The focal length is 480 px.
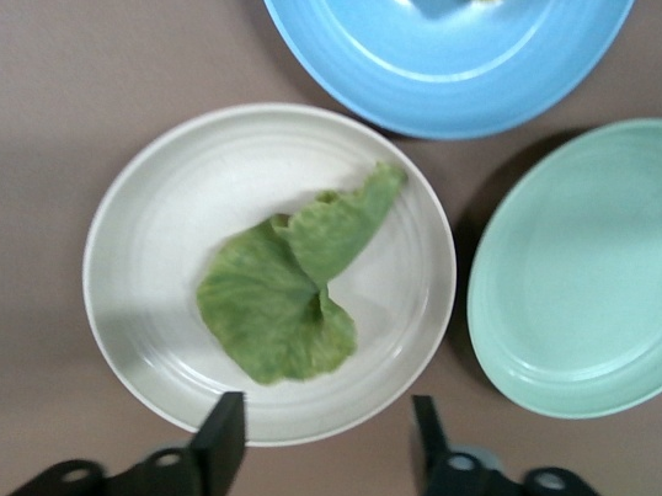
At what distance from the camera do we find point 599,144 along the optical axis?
25.9 centimetres

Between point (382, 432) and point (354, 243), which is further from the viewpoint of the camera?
point (382, 432)

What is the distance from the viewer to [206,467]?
0.123m

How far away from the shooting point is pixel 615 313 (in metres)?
0.311

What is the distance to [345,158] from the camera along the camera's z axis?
0.826 ft

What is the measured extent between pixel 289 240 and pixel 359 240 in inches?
1.48

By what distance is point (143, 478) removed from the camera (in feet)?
0.363

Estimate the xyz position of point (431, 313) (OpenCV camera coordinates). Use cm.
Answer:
(5.9, 3.8, 27.6)

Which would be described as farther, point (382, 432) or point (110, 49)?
point (382, 432)

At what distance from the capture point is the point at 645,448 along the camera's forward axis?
363 mm

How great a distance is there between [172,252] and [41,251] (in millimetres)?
69

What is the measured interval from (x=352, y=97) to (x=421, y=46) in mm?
48

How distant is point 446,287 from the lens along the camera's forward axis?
0.265 meters

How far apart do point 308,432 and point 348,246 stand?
0.400 ft

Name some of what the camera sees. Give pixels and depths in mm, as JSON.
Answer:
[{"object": "green lettuce", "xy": [292, 291], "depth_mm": 269}, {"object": "beige plate", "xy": [170, 233], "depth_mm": 258}]

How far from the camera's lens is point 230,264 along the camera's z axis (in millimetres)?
262

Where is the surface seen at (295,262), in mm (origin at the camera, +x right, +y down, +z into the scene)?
(-19, 8, 263)
